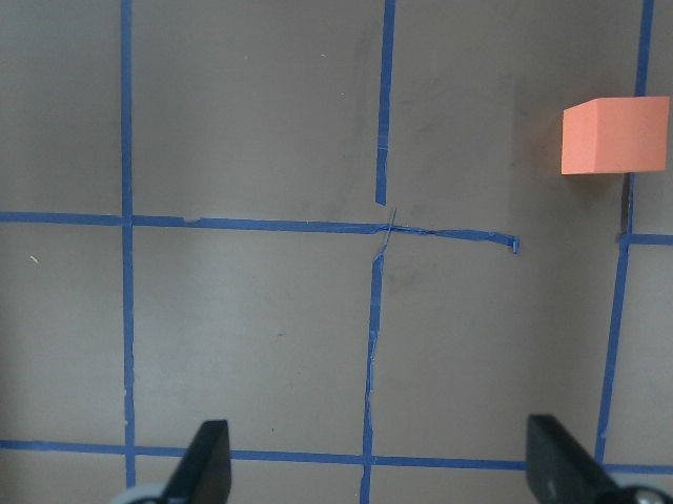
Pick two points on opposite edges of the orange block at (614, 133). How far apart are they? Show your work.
Physical size ~ 6.0 cm
Edges: (614, 97), (616, 172)
Apparent size = sqrt((616 - 614)**2 + (172 - 97)**2) = 75 px
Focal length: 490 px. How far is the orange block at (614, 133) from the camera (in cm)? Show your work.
Distance = focal length * physical size / apparent size = 490 * 6.0 / 75 = 39.2 cm
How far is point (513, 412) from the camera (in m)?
0.491
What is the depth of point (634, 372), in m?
0.483
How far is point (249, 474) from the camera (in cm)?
50.4
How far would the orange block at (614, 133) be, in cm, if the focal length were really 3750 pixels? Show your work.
Distance = focal length * physical size / apparent size = 3750 * 6.0 / 75 = 300.0 cm
